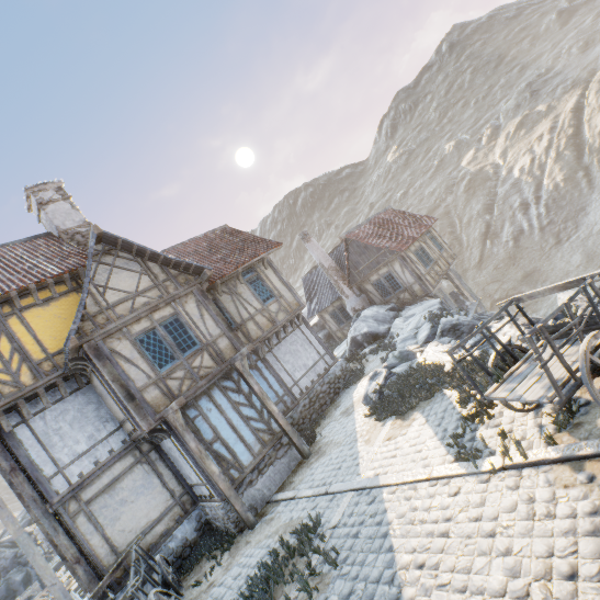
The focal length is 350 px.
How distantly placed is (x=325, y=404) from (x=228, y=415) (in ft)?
16.5

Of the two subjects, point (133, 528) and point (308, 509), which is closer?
point (308, 509)

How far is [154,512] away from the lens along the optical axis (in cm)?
1112

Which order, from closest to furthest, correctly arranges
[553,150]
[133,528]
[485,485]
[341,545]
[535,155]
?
[485,485] → [341,545] → [133,528] → [553,150] → [535,155]

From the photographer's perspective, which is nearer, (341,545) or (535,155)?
(341,545)

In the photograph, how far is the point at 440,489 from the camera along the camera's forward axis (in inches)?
245

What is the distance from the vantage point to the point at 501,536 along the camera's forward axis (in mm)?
4698

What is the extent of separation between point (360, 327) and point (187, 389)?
10956mm

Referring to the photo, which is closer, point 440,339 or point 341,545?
point 341,545

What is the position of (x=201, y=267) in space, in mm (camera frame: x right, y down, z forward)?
(-3495, -1183, 12400)

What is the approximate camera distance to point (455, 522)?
17.7ft

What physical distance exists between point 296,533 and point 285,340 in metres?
8.48

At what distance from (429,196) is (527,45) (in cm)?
4861

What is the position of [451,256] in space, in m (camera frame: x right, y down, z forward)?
(10.69, -3.13, 24.69)

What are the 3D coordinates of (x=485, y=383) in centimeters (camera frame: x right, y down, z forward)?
(417, 186, 796)

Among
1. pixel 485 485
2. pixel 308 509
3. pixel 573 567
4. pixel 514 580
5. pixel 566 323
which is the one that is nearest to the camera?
pixel 573 567

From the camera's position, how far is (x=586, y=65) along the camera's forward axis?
1962 inches

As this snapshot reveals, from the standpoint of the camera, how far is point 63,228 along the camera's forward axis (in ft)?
46.6

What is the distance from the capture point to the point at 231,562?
9185 mm

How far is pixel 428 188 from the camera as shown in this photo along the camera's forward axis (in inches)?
2695

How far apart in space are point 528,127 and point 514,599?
64533mm

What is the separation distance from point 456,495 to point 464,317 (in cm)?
856

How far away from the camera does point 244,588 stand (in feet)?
25.5
